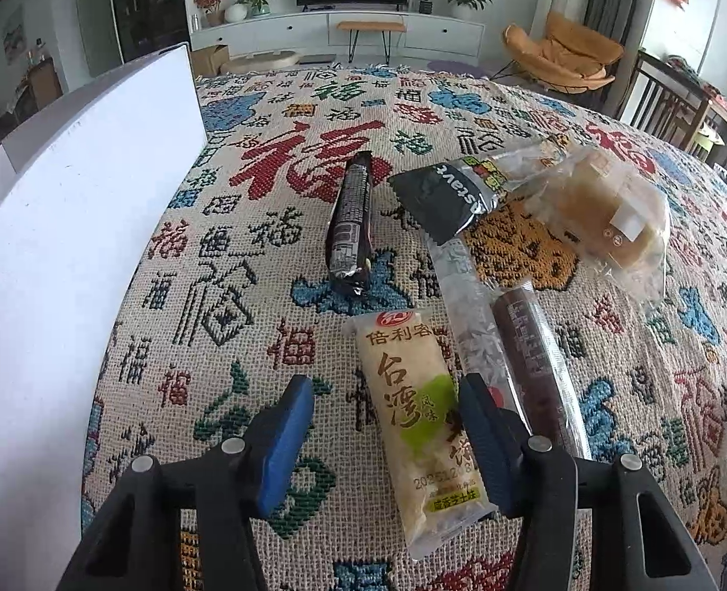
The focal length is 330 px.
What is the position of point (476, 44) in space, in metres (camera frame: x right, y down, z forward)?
(0.829, -1.939, 1.849)

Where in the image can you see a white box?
(63,231)

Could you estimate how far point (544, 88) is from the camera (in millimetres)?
1441

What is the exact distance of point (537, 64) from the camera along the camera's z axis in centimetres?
122.6

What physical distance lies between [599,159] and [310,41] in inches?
102.06

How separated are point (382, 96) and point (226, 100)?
18.5 centimetres

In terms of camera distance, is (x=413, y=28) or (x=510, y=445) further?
(x=413, y=28)

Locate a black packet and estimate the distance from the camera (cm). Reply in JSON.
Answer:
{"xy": [446, 195], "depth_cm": 15.8}

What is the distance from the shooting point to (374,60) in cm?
193.9

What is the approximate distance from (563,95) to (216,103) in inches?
87.64

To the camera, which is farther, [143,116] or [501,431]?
[143,116]

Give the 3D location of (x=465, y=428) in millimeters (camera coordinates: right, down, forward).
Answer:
(34, 45, 99)

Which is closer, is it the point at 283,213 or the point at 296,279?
the point at 296,279

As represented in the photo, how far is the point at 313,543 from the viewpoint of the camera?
0.09m

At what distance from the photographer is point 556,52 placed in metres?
1.37

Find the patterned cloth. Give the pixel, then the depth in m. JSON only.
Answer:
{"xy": [221, 304], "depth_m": 0.154}

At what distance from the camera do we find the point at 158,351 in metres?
0.14

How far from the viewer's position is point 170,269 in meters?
0.17

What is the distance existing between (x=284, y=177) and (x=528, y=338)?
183mm

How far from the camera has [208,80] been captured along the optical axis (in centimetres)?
37.3

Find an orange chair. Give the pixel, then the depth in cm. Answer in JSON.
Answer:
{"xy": [564, 51], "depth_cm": 134.0}

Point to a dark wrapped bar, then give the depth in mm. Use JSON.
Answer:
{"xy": [350, 220], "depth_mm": 158}
